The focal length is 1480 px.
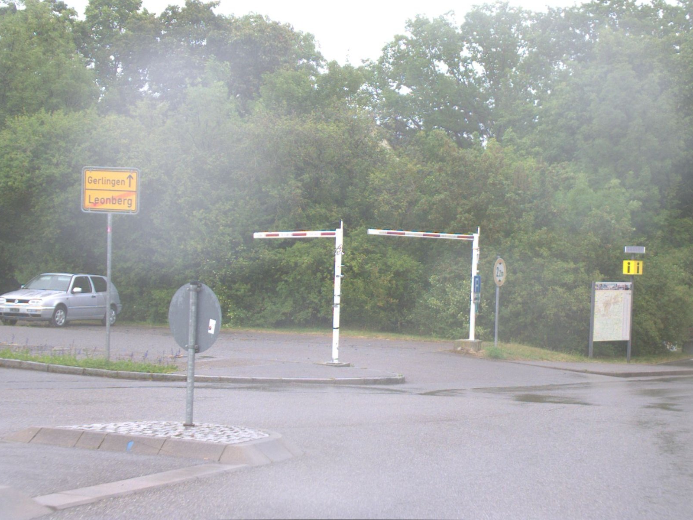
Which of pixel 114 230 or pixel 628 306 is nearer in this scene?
pixel 628 306

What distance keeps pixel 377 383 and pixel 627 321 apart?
17.4 metres

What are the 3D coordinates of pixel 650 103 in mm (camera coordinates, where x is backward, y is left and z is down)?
(-57094, -11669, -5965)

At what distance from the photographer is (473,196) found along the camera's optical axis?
41.2 metres

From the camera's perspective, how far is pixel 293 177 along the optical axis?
42.0m

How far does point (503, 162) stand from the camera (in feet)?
135

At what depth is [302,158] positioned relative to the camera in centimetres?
4195

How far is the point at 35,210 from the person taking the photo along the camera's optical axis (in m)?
45.1

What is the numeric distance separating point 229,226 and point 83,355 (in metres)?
19.6

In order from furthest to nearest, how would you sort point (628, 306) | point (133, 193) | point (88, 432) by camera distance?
1. point (628, 306)
2. point (133, 193)
3. point (88, 432)

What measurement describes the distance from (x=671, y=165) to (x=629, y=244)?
1657cm

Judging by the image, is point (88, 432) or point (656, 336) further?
point (656, 336)

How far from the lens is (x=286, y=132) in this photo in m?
41.4

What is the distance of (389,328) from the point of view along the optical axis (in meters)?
38.7

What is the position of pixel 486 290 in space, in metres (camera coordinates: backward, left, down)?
(-32.36, -3.05, 0.66)

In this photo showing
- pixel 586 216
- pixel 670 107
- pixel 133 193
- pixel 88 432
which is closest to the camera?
pixel 88 432

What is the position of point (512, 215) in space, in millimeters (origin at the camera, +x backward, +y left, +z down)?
(-40039, -4460, -1199)

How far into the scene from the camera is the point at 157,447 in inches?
451

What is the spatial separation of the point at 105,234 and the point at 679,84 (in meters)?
29.3

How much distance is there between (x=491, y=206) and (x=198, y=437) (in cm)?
3071

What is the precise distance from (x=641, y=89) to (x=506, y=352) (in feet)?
93.4

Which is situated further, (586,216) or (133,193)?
(586,216)

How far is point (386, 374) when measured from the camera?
23.6 m
